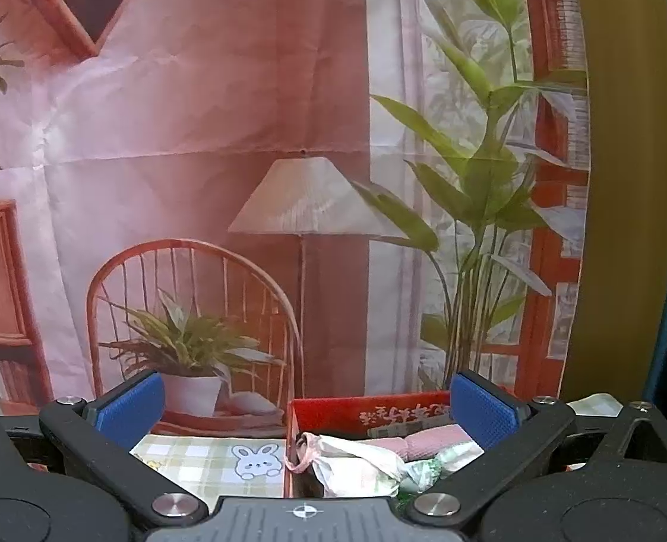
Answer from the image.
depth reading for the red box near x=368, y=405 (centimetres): 56
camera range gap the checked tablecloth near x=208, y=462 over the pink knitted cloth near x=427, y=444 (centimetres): 12
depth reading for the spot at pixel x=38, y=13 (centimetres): 55
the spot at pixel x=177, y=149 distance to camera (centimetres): 64
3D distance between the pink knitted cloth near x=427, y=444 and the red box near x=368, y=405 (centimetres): 10
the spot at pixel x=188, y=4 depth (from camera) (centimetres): 57
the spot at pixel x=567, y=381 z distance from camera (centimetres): 75
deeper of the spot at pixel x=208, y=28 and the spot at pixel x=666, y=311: spot at pixel x=666, y=311
